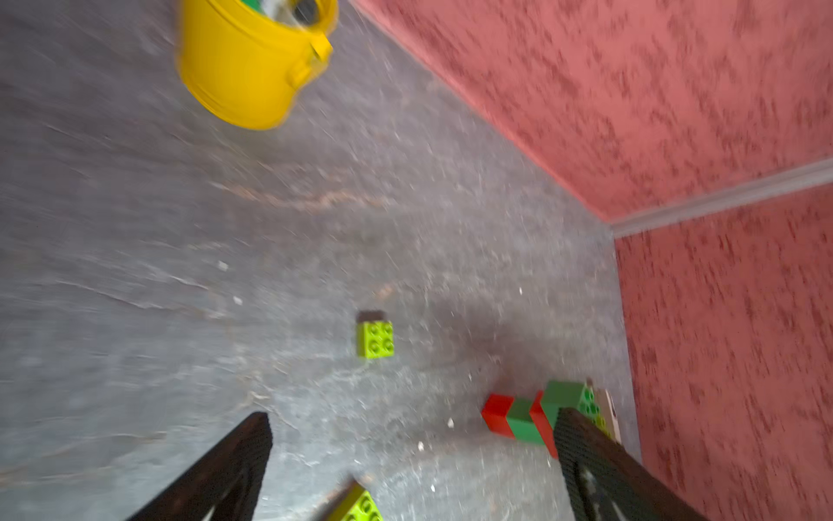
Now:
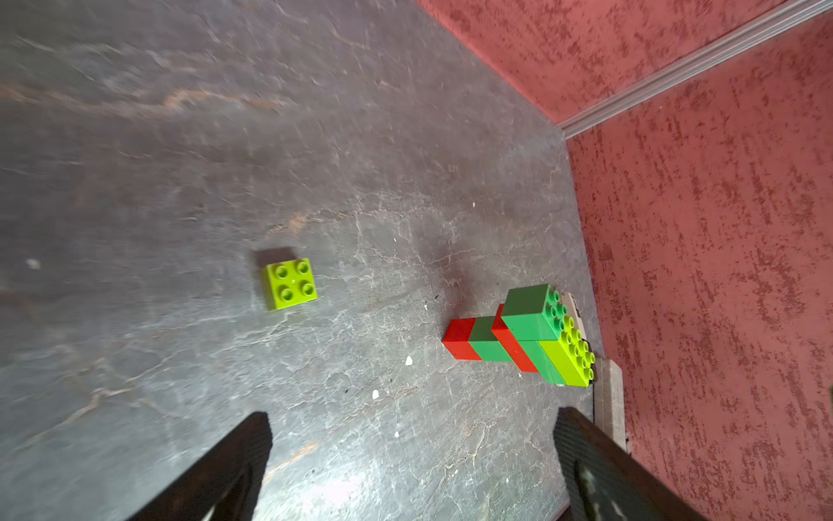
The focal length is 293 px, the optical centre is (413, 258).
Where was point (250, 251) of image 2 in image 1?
[352, 309]
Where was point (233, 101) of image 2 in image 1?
[359, 200]
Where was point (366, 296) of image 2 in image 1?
[424, 358]
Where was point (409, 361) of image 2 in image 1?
[451, 423]
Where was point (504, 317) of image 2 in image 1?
[542, 402]
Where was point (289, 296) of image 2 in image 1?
[376, 349]
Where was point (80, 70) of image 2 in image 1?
[282, 180]
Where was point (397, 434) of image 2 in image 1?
[433, 488]
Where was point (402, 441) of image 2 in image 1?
[437, 497]
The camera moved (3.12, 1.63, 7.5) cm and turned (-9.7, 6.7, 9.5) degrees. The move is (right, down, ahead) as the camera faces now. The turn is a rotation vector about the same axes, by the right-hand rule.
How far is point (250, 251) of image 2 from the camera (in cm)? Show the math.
Match in image 1: (352, 309)
Lens distortion: small
With the camera's turn undone = (352, 309) rotated by (9.7, -6.7, -9.5) degrees = (322, 272)
Parallax in x = 322 - 250 = 72 px
Pixels from centre = 322 - 413 = -91 px
Depth = (focal length * move right - pixels from centre * move ahead) / parallax = (293 * 3.12 - (-91) * 7.5) / 72 = (914.16 - (-682.5)) / 72 = 1596.66 / 72 = 22.2 cm
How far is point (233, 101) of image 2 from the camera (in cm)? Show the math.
Match in image 1: (359, 200)
Lens distortion: small, but non-square pixels can throw off triangulation
Depth: about 23.7 cm
